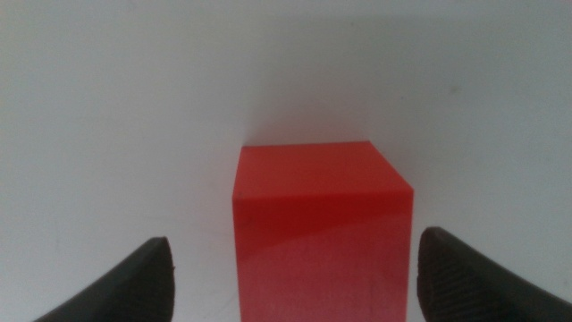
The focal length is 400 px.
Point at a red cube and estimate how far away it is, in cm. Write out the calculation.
Pixel: (323, 228)
Endpoints: (234, 231), (410, 231)
Apparent size = 410 − 234 = 176 px
True size ≈ 5.3 cm
Distance = focal length × true size / apparent size = 400 × 5.3 / 176 = 12.0 cm
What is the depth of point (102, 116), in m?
0.154
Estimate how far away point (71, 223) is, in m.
0.168
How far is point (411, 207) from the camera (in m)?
0.122
